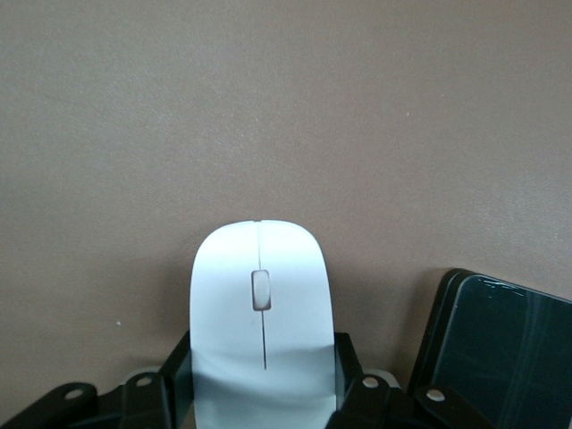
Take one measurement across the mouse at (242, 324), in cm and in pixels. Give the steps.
True size ≈ 5.6 cm
Endpoints: (190, 326), (332, 323)
Size in the image = √((332 − 190)² + (326 − 323)²) = 142 px
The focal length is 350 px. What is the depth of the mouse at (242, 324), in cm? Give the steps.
Distance from the camera = focal length × true size / size in the image = 350 × 5.6 / 142 = 13.8 cm
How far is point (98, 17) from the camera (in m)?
0.149
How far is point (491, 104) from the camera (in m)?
0.170
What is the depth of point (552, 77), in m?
0.173
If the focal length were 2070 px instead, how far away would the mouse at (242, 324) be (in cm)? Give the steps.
Distance from the camera = focal length × true size / size in the image = 2070 × 5.6 / 142 = 81.6 cm
